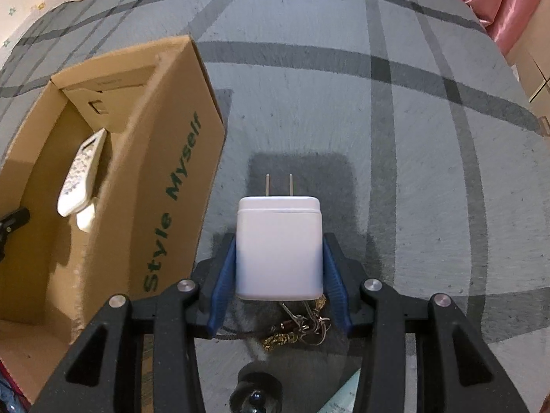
Give your best guess for how wide the white charger located at (278, 230) is. (Unit: m) Number only.

0.040

Please report the distance between the lens and the white remote control. (Unit: m) Number only.

0.164

